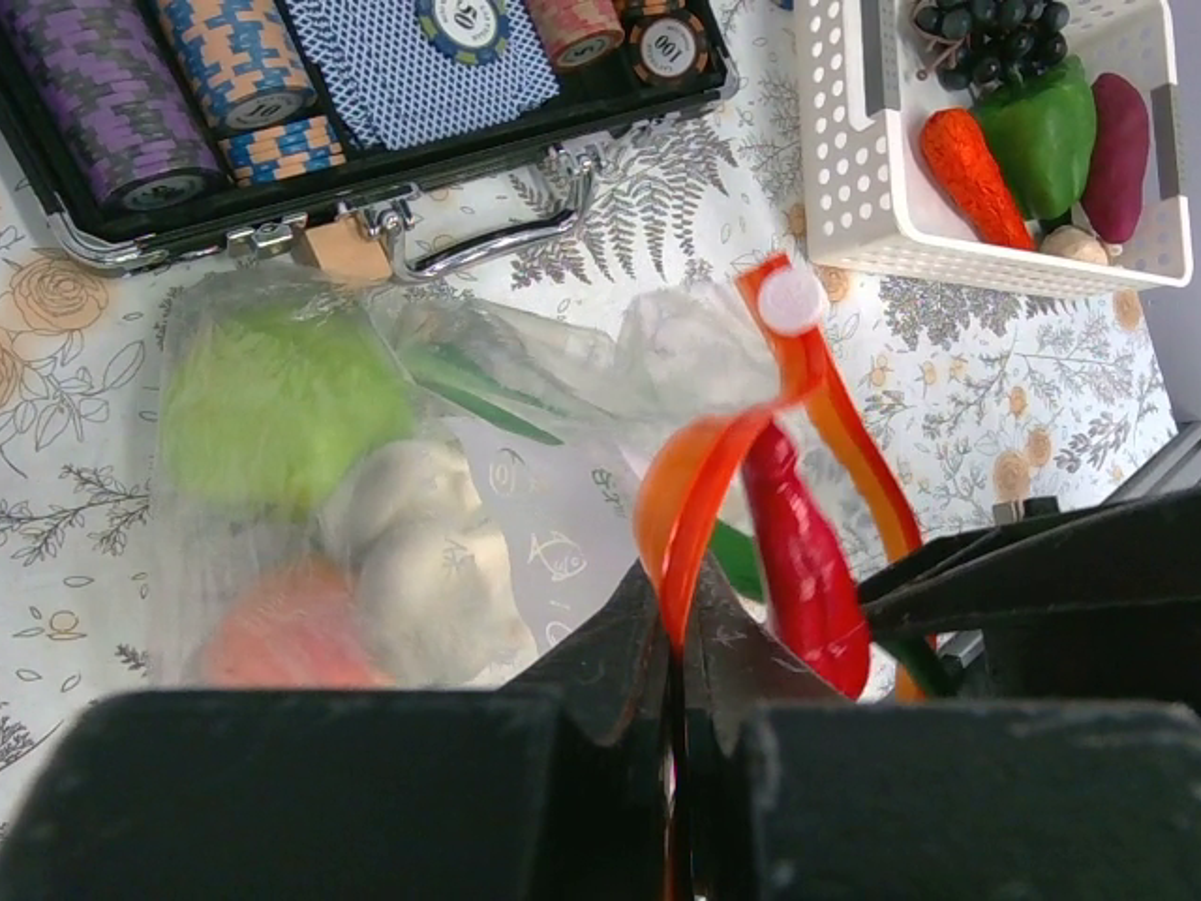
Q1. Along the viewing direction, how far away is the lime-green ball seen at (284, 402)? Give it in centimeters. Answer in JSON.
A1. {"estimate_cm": 26.7}

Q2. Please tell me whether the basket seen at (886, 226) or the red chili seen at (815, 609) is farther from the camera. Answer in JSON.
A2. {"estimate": "basket"}

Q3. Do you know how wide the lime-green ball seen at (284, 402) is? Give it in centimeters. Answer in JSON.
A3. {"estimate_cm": 8.5}

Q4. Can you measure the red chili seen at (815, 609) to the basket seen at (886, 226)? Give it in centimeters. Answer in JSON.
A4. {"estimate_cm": 31.0}

